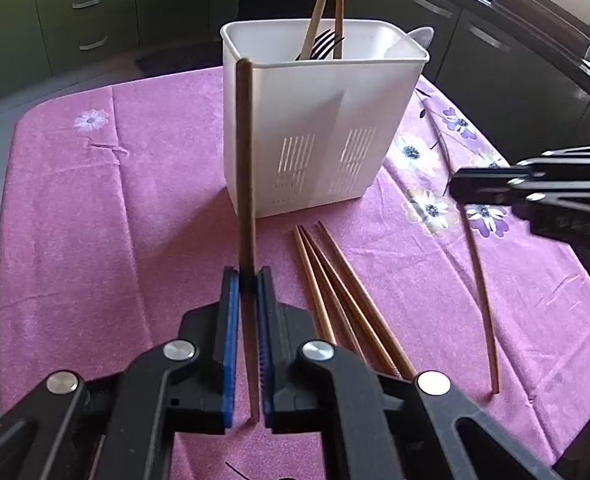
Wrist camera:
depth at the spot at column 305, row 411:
3 inches
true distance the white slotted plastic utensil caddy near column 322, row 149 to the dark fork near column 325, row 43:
3 inches
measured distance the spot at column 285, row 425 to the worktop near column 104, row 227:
11 inches
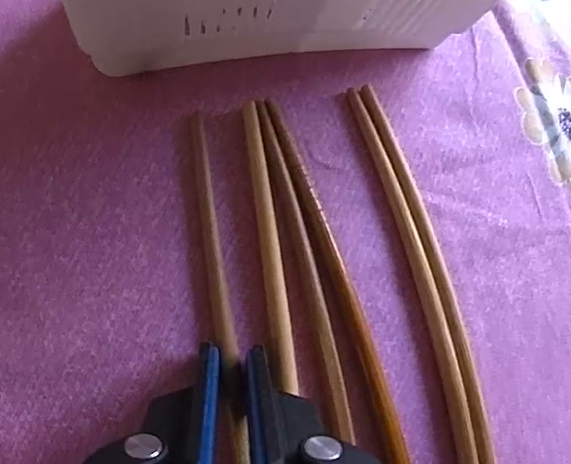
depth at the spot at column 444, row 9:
5 inches
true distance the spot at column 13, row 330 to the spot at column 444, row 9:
7 inches
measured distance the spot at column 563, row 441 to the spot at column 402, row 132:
6 inches
